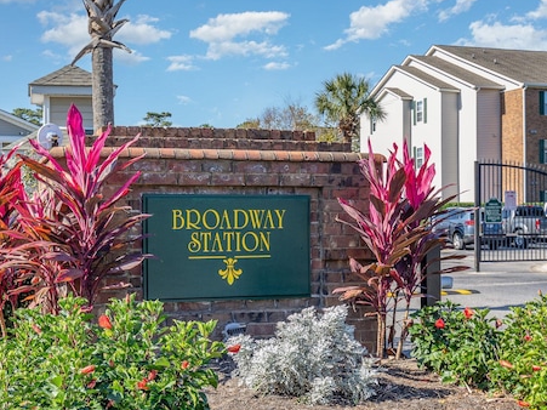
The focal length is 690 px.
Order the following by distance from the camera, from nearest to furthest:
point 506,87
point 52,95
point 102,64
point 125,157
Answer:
point 125,157
point 102,64
point 52,95
point 506,87

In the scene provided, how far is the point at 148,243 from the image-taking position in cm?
557

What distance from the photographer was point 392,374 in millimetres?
5123

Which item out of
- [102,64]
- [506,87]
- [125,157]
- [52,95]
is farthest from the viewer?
[506,87]

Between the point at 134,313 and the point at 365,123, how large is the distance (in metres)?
35.4

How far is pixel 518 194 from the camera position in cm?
3244

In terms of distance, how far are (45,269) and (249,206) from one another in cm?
177

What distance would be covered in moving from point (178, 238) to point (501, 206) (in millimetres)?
14784

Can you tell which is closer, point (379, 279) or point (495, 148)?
point (379, 279)

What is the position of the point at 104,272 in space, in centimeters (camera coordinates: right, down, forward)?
(-120, 48, 488)

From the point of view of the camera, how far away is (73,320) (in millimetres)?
3267

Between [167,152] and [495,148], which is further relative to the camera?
[495,148]

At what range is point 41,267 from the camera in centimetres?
480

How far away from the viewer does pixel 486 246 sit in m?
25.7

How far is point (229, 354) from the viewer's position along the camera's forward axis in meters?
5.43

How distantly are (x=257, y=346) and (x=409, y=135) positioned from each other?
3216cm

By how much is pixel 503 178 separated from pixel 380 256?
3031cm

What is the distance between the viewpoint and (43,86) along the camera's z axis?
26.1 meters

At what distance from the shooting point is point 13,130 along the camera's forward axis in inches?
1300

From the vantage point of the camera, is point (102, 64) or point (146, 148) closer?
point (146, 148)

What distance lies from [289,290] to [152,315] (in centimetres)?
247

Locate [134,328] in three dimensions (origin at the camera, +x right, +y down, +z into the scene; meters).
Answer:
(-0.67, 0.59, 3.30)

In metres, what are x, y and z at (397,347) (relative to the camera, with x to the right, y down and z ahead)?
(1.11, 1.28, 6.23)
